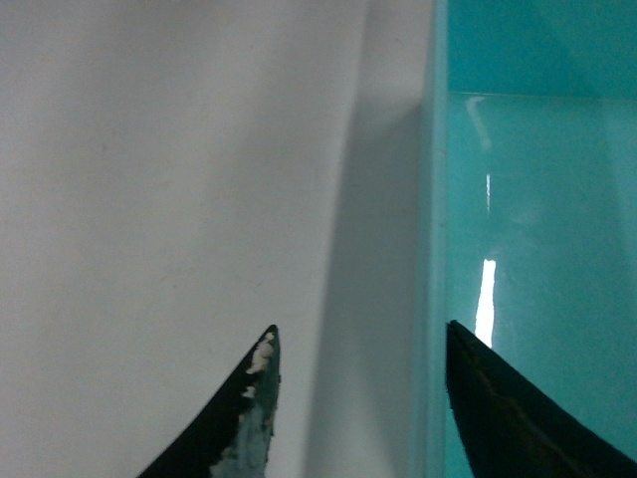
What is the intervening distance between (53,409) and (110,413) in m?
0.026

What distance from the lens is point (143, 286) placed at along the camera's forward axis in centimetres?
19.4

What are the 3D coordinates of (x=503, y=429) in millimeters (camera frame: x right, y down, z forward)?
(32, 33, 73)

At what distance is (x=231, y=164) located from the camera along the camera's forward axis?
0.725 feet

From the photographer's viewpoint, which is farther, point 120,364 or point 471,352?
point 120,364

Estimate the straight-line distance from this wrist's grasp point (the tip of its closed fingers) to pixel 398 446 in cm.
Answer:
8.2

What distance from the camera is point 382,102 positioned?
0.756 feet

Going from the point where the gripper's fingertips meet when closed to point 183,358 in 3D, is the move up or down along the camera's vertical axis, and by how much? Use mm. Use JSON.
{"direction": "down", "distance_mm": 26}

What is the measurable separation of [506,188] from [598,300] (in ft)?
0.212

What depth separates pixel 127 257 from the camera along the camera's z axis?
0.201 metres

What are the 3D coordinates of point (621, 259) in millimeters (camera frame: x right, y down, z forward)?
(136, 5, 185)

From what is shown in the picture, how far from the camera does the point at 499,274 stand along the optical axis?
7.11 inches

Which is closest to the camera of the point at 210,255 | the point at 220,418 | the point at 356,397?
the point at 220,418

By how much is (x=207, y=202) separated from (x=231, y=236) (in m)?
0.025

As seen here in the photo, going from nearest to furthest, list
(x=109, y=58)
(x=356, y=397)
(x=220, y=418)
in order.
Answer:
1. (x=220, y=418)
2. (x=356, y=397)
3. (x=109, y=58)

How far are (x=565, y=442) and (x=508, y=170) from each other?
164 mm

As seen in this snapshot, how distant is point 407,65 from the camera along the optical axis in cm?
24.0

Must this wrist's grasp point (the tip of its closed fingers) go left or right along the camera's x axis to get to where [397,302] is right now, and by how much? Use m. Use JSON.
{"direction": "right", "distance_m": 0.023}

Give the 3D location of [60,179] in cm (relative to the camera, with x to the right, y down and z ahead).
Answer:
(-15.0, -3.9, 22.5)

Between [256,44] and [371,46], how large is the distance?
0.075 meters

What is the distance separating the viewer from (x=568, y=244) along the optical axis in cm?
18.8

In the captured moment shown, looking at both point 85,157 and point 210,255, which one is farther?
point 85,157

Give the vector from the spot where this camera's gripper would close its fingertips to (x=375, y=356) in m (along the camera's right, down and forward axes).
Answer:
(0.012, 0.024, 0.072)

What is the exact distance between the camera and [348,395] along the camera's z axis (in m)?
0.166

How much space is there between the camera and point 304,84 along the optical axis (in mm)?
242

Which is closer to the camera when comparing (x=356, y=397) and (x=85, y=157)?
(x=356, y=397)
